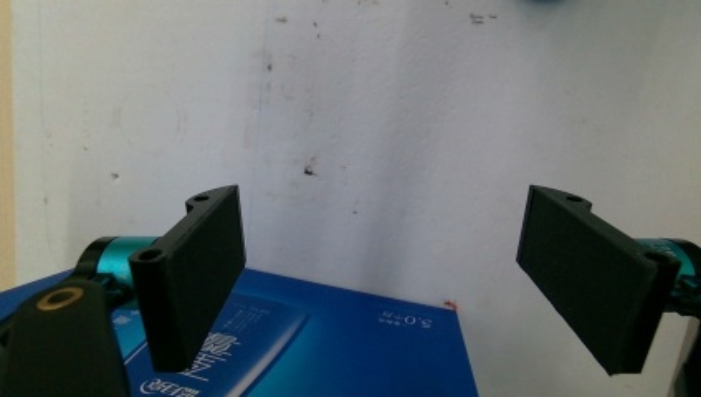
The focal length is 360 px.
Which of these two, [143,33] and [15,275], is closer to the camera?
[143,33]

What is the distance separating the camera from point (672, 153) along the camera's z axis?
215mm

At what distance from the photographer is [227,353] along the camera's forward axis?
0.165 metres

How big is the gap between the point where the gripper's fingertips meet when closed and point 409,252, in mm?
140

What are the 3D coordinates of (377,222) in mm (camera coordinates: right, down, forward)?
(18, 16, 248)

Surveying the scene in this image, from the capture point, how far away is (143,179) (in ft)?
0.894

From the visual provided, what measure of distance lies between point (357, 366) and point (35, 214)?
297mm

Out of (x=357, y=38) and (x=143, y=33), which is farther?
(x=143, y=33)

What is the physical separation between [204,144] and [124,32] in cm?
10.0

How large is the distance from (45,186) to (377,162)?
10.57 inches

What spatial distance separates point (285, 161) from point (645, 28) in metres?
0.234

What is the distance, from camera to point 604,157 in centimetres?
22.1

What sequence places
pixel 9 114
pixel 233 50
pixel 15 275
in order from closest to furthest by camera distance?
pixel 233 50
pixel 9 114
pixel 15 275

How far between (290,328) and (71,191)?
0.732 feet

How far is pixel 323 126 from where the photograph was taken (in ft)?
0.803

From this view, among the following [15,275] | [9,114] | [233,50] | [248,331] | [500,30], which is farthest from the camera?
[15,275]

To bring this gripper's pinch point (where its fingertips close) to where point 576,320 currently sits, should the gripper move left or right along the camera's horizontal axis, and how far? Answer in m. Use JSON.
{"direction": "right", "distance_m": 0.042}

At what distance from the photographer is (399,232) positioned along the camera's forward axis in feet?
0.808

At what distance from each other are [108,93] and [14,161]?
10.5 centimetres

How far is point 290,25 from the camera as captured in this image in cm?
23.9

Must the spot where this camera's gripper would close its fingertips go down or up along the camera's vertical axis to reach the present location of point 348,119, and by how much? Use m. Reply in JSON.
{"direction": "up", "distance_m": 0.060}

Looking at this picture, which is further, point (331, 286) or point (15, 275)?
point (15, 275)

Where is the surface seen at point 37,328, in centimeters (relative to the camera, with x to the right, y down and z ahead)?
(-4.8, 2.0, 5.4)

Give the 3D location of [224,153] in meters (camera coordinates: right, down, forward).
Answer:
(-0.092, -0.033, 0.259)

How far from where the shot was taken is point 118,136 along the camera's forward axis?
0.889 feet

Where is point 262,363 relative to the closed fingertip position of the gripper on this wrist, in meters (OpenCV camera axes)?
(-0.050, 0.067, 0.049)

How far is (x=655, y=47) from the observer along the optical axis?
20.9 cm
